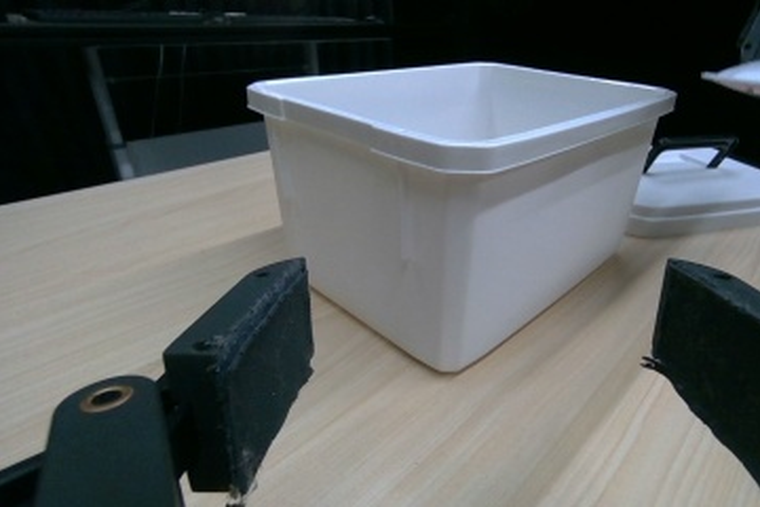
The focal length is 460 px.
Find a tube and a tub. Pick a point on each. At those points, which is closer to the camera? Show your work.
Tube: pixel (758, 74), depth ≈ 23.0 cm
Tub: pixel (461, 199), depth ≈ 19.6 cm
Depths: 19.6 < 23.0
Answer: tub
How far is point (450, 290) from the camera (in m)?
0.220
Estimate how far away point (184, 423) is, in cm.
6.5
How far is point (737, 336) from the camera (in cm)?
7.5
